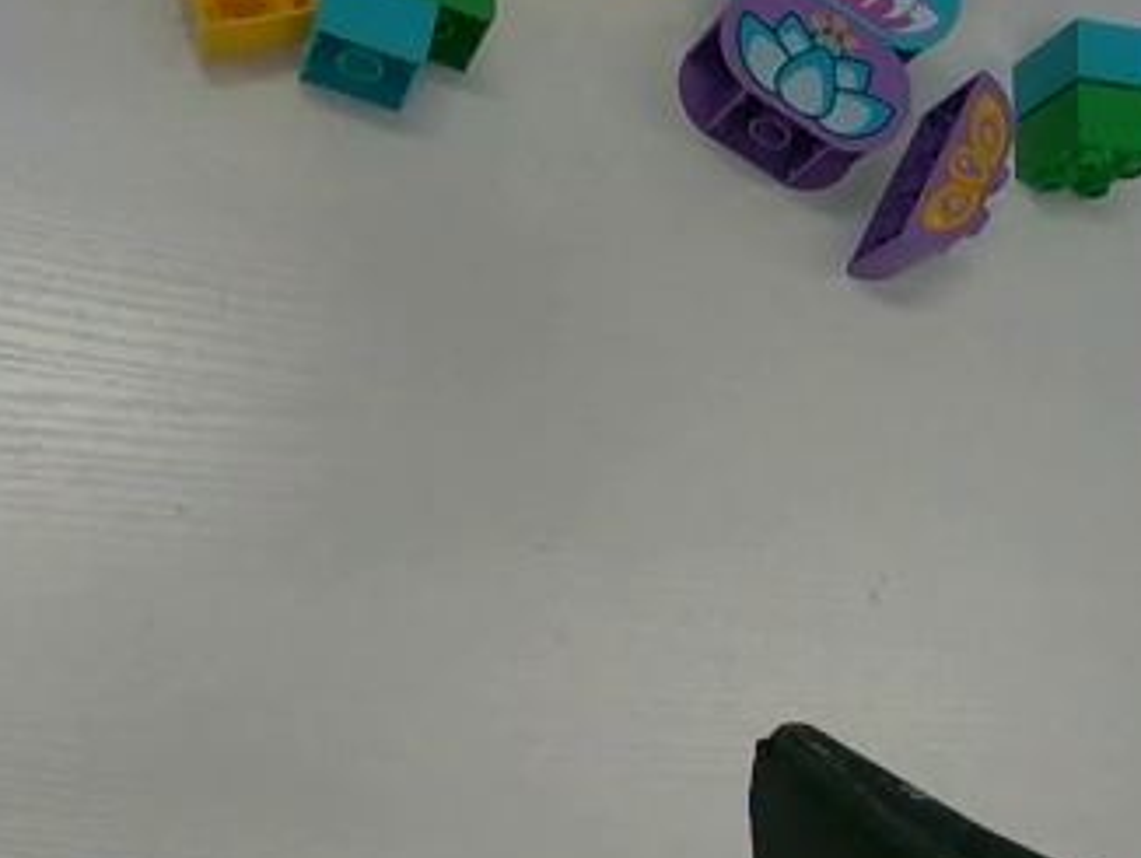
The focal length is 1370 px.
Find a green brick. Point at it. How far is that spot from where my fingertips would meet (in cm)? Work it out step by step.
Where the fingertips would meet: at (341, 748), depth ≈ 14.9 cm
Green brick: at (1086, 141), depth ≈ 41.2 cm
Ahead = object depth - fingertip depth = 41.2 - 14.9 = 26.3 cm
Right of the fingertips ≈ 21.7 cm
Down from the fingertips ≈ -15.4 cm
Straight-line distance = √(ahead² + right² + down²) = √(26.3² + 21.7² + (-15.4)²) = 37.4 cm
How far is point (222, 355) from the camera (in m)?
0.379
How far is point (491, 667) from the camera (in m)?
0.384
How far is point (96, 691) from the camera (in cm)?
36.1
